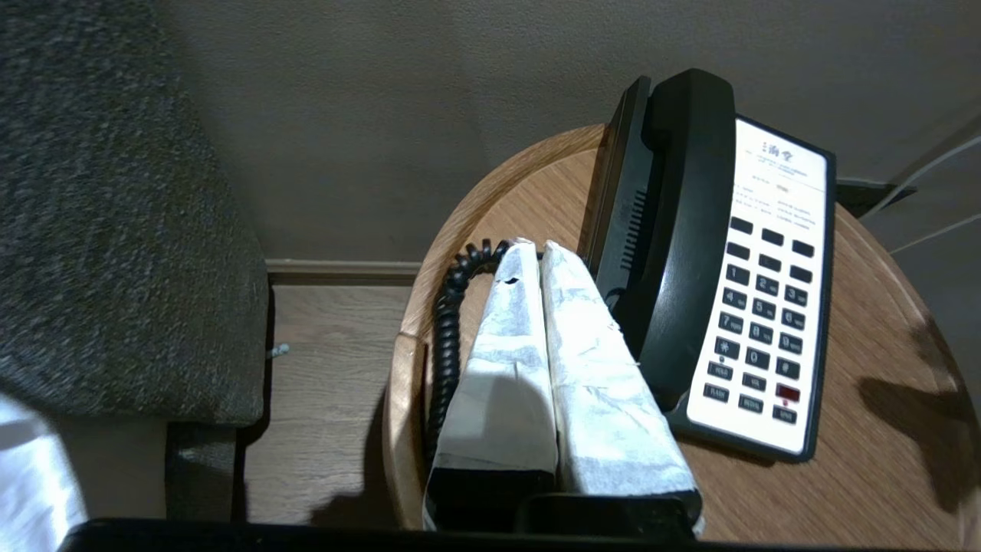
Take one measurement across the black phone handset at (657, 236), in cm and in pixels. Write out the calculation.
Actual size ≈ 7.6 cm
Opposite edges: (593, 226), (724, 247)
Size in pixels = √((724 − 593)² + (247 − 226)²) = 133 px
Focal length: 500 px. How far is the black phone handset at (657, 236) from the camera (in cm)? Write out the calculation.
Depth = focal length × actual size / size in pixels = 500 × 7.6 / 133 = 28.6 cm
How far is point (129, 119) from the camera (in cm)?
31.0
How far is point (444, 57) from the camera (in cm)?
40.8
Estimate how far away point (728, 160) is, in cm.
26.6
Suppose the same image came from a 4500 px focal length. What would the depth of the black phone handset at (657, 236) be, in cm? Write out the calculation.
Depth = focal length × actual size / size in pixels = 4500 × 7.6 / 133 = 257.1 cm
